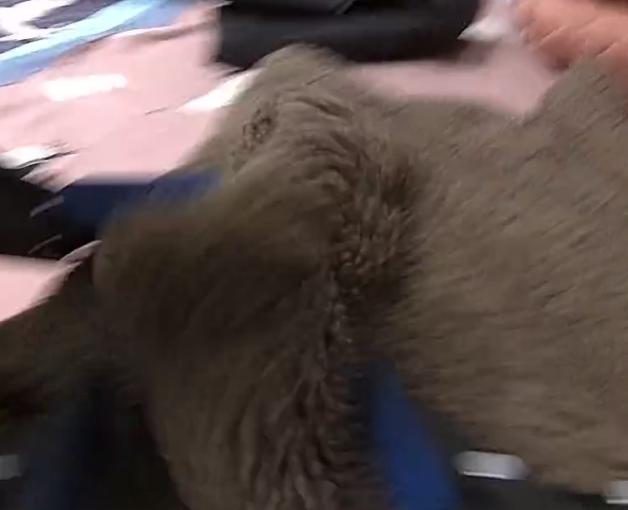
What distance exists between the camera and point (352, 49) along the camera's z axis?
446 millimetres

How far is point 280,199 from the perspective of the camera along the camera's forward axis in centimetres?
10.2

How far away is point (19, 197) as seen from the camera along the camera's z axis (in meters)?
0.107

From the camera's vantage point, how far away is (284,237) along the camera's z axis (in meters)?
0.102

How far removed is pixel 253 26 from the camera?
0.470 metres

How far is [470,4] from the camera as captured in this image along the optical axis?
42.8cm
